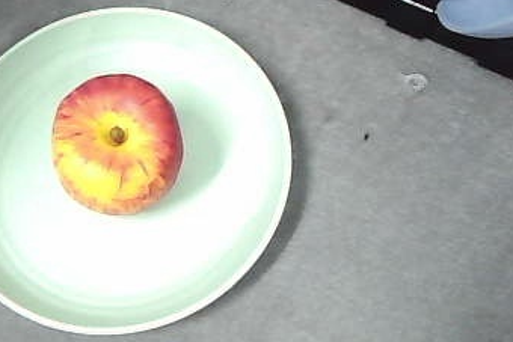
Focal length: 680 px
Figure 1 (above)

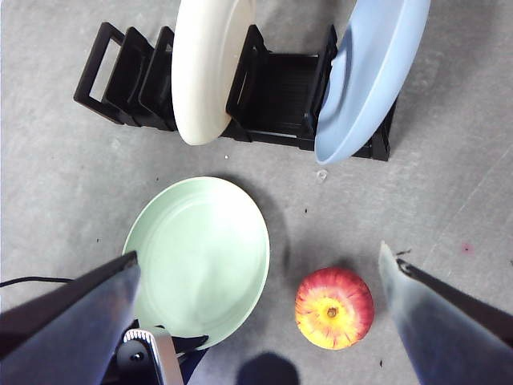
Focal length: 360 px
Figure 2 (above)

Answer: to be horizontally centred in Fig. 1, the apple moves right.
